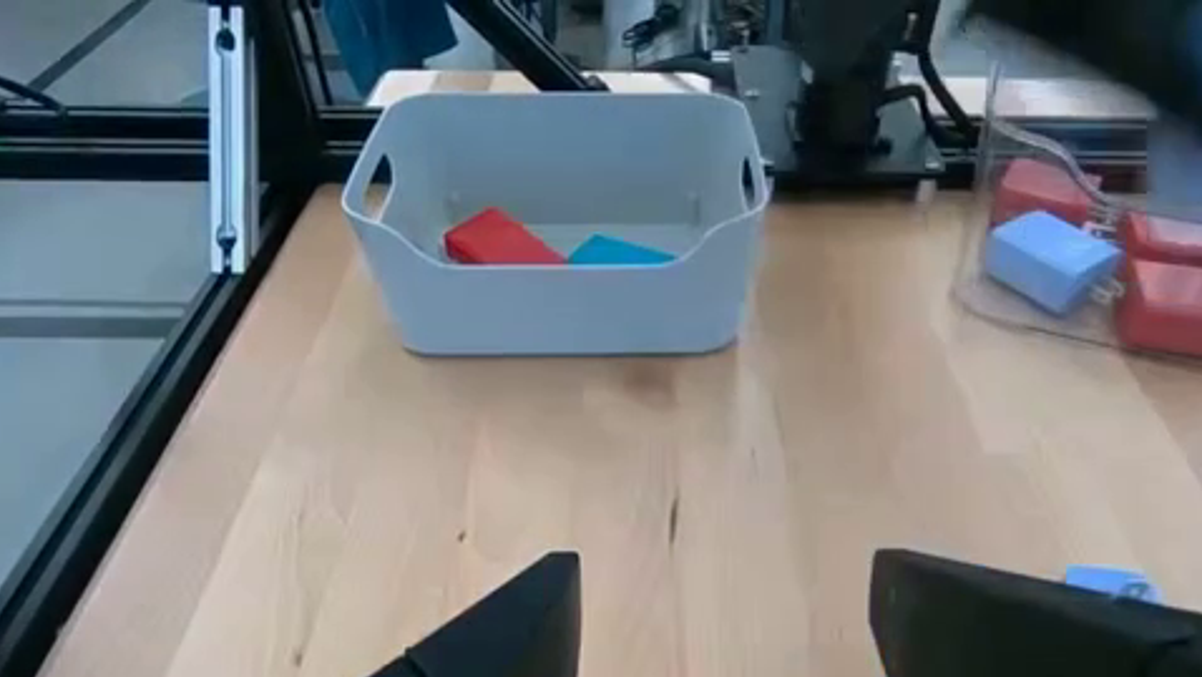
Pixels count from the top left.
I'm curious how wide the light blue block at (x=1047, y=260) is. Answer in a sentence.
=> A gripper closing on the light blue block at (x=1047, y=260) needs an opening of about 6.0 cm.
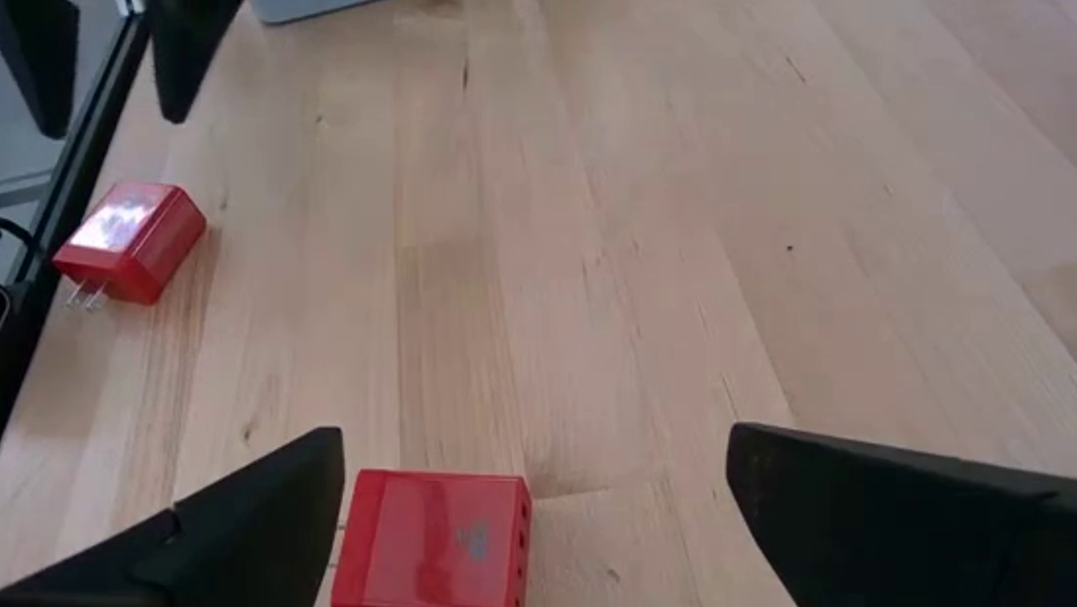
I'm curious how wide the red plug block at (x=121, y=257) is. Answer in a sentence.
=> A gripper closing on the red plug block at (x=121, y=257) needs an opening of about 6.6 cm.
